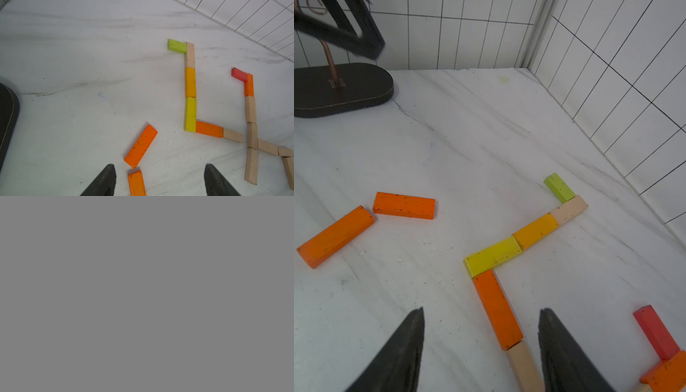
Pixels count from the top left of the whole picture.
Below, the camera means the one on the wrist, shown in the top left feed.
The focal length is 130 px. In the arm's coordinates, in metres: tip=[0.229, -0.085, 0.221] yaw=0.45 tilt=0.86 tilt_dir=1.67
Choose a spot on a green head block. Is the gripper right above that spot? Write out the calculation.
Green head block: pixel (177, 46)
Where the gripper would land: (122, 152)
Error right in the image ≈ 0.142 m
Error up in the image ≈ 0.282 m
Image right, in the arm's axes = (cos(yaw), sin(yaw)) = (cos(0.45), sin(0.45)) = (0.900, 0.435)
Image up, in the arm's axes = (-sin(yaw), cos(yaw)) = (-0.435, 0.900)
Move = error right × image right + error up × image up = 0.142 × (0.900, 0.435) + 0.282 × (-0.435, 0.900) = (0.005, 0.316) m
Goal = tip + move = (0.229, -0.085) + (0.005, 0.316) = (0.234, 0.231) m
Length of the move = √(0.005² + 0.316²) = 0.316 m
Lined up (within 0.02 m)? 0.316 ≥ 0.02, so no
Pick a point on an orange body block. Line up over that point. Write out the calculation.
Orange body block: pixel (209, 129)
Where the gripper would land: (122, 152)
Error right in the image ≈ 0.230 m
Error up in the image ≈ 0.049 m
Image right, in the arm's axes = (cos(yaw), sin(yaw)) = (cos(0.45), sin(0.45)) = (0.900, 0.435)
Image up, in the arm's axes = (-sin(yaw), cos(yaw)) = (-0.435, 0.900)
Move = error right × image right + error up × image up = 0.230 × (0.900, 0.435) + 0.049 × (-0.435, 0.900) = (0.186, 0.144) m
Goal = tip + move = (0.229, -0.085) + (0.186, 0.144) = (0.415, 0.059) m
Length of the move = √(0.186² + 0.144²) = 0.235 m
Lined up to begin with (within 0.02 m)? 0.235 ≥ 0.02, so no
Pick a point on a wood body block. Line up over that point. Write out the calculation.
Wood body block: pixel (232, 135)
Where the gripper would land: (122, 152)
Error right in the image ≈ 0.309 m
Error up in the image ≈ 0.035 m
Image right, in the arm's axes = (cos(yaw), sin(yaw)) = (cos(0.45), sin(0.45)) = (0.900, 0.435)
Image up, in the arm's axes = (-sin(yaw), cos(yaw)) = (-0.435, 0.900)
Move = error right × image right + error up × image up = 0.309 × (0.900, 0.435) + 0.035 × (-0.435, 0.900) = (0.263, 0.166) m
Goal = tip + move = (0.229, -0.085) + (0.263, 0.166) = (0.492, 0.081) m
Length of the move = √(0.263² + 0.166²) = 0.311 m
Lined up to begin with (within 0.02 m)? 0.311 ≥ 0.02, so no
